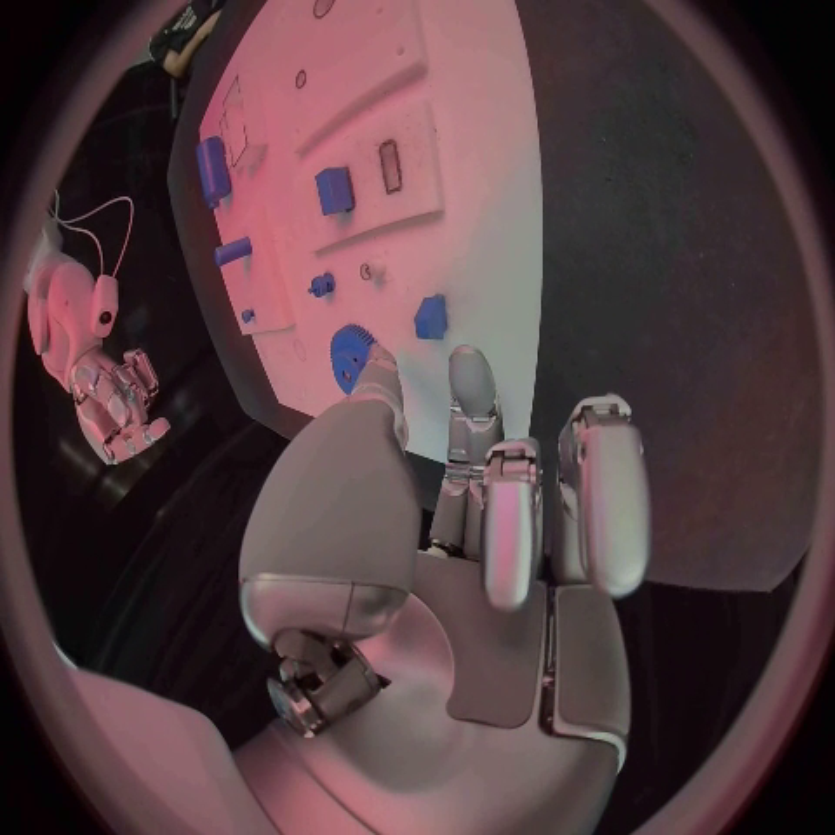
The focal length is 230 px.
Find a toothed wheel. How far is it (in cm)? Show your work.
Pixel: (352, 343)
Edges: (336, 377), (361, 327)
Apparent size = sqrt((361 - 336)^2 + (377 - 327)^2) = 56 px
Physical size: about 4.3 cm
Depth = focal length * physical size / apparent size = 230 * 4.3 / 56 = 17.7 cm
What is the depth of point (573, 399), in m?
0.123
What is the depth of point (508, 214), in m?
0.094
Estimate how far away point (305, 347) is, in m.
0.233
